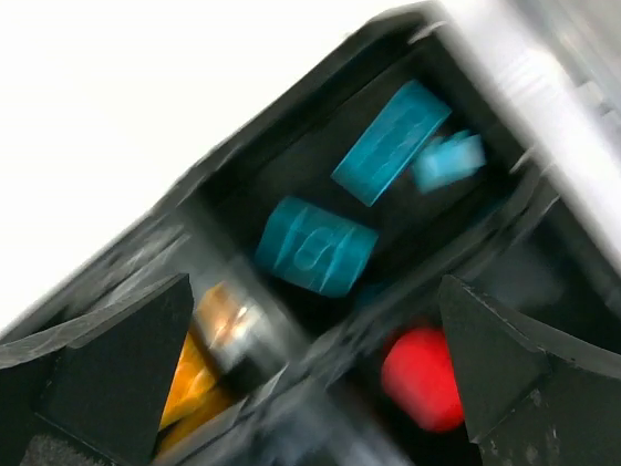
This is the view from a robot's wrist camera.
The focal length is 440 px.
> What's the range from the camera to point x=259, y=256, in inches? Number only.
10.5
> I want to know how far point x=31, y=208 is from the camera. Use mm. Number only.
320
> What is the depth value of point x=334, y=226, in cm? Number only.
25.9
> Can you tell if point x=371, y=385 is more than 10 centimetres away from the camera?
Yep
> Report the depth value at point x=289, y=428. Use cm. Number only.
31.7
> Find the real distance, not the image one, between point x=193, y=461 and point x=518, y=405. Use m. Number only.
0.211
